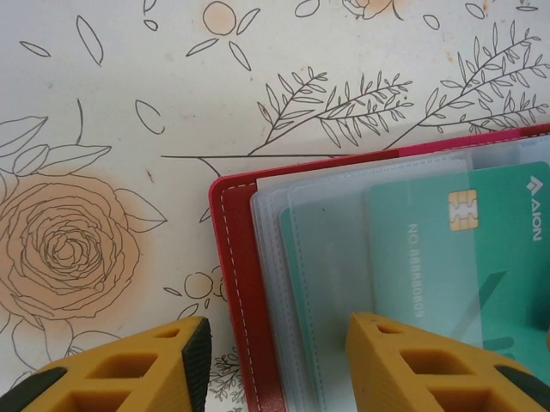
Seen from the camera, which is farther off, the spot at <519, 358> or the spot at <379, 360>?
Answer:
the spot at <519, 358>
In this image, which is closer: the spot at <125, 358> or the card at pixel <464, 258>?
Answer:
the spot at <125, 358>
What depth does the camera see the spot at <20, 271> at (meters)?
Answer:
0.091 metres
what depth is the spot at <52, 23> at
(Unit: meters)
Answer:
0.088 metres
From the viewpoint of this shot, is the spot at <159, 148> under 0.2 metres away?
Answer:
yes
The spot at <244, 294> — depth (meters)?
Answer:
0.096 metres
How far would I have to move to get from the spot at <379, 360> to the card at pixel <464, 258> in a straight line (meters)?
Answer:
0.048 metres
